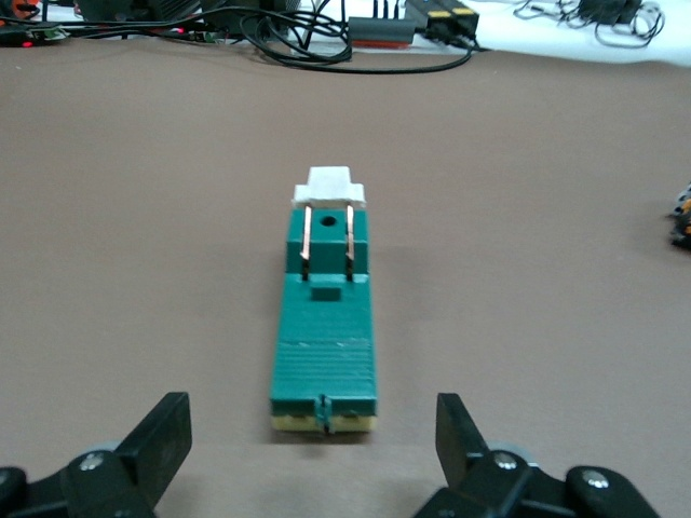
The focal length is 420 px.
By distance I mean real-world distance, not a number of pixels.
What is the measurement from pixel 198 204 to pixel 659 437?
0.30m

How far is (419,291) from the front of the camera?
24.7 centimetres

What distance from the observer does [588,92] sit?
0.48 m

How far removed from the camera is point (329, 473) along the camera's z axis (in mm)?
171

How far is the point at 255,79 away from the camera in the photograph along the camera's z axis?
47.6cm

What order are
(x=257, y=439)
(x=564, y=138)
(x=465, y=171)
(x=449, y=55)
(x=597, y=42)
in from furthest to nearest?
(x=597, y=42) → (x=449, y=55) → (x=564, y=138) → (x=465, y=171) → (x=257, y=439)

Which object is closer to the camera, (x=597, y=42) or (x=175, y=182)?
(x=175, y=182)

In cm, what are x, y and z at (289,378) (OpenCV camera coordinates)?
(-2.4, 4.7, 17.0)

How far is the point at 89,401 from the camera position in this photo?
19.0 centimetres

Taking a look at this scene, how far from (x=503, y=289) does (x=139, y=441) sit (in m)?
0.21

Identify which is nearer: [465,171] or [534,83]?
[465,171]

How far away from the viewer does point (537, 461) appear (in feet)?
0.58

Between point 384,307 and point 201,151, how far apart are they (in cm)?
22.4

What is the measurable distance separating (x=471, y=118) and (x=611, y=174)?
141mm

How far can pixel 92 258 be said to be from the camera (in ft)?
0.85

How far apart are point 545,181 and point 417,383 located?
0.23 metres

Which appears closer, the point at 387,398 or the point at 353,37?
the point at 387,398

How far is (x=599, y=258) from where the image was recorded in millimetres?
273

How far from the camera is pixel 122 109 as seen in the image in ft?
1.35

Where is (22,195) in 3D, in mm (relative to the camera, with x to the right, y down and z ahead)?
(-239, -50, 303)

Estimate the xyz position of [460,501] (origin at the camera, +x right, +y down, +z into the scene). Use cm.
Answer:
(2.3, 4.8, 8.4)

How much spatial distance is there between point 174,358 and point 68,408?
0.05 metres

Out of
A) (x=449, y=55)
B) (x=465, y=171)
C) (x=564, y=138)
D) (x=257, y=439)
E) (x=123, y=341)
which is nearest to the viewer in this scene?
(x=257, y=439)
